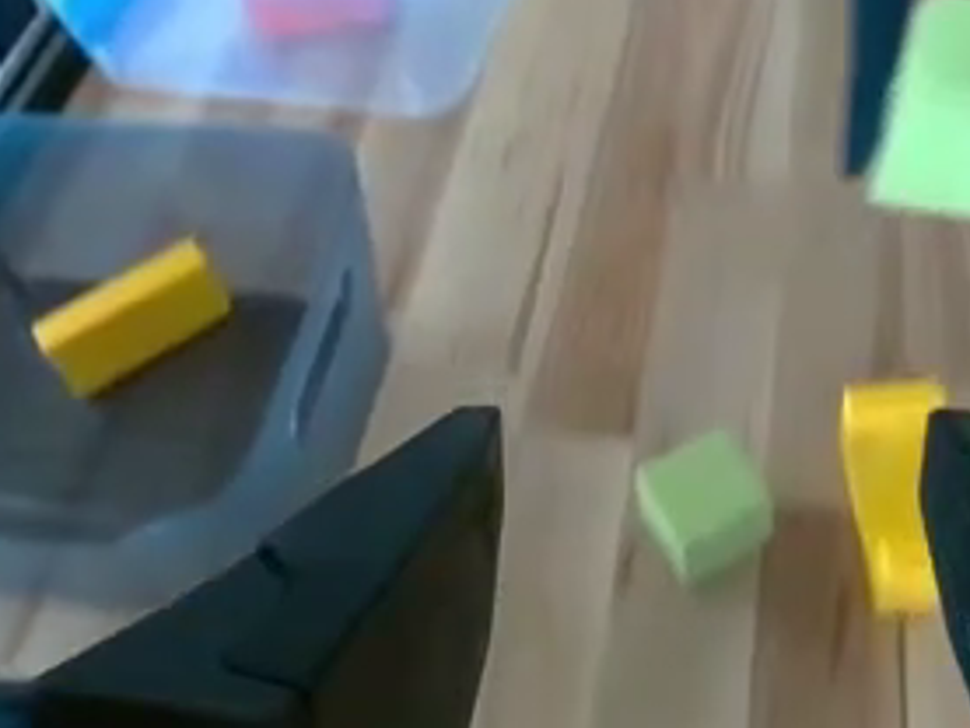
1. Quick check: width of the green cube, in centimetres? A rough figure will do.
4
2. Determine the distance from the green cube at x=698, y=498 to the yellow block at x=891, y=488. [centimetres] A rough figure will do.
6
3. how far away is the green cube from the camera in this shot
[centimetres] A rough figure will do.
33
